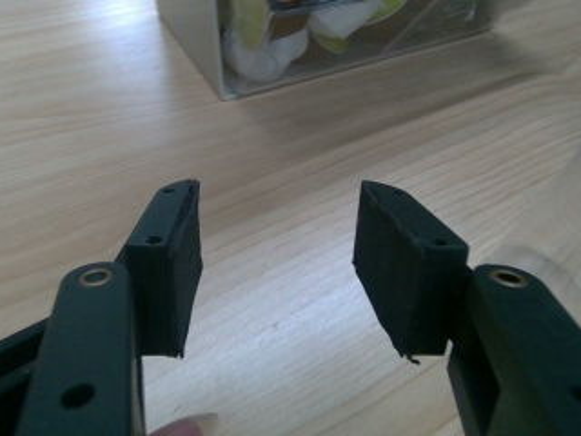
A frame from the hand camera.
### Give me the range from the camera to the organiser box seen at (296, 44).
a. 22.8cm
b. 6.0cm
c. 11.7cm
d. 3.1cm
a. 22.8cm

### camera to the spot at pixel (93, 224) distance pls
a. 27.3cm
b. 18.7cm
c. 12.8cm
b. 18.7cm

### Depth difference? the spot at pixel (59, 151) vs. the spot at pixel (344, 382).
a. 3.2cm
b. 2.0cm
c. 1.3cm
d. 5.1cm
d. 5.1cm

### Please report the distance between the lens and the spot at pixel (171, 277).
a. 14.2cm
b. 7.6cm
b. 7.6cm

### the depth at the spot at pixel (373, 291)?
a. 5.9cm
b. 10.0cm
b. 10.0cm

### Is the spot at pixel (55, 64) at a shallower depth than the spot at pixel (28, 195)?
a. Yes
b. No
b. No

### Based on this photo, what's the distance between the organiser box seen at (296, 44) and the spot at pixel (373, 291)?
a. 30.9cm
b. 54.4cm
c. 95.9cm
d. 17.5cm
d. 17.5cm

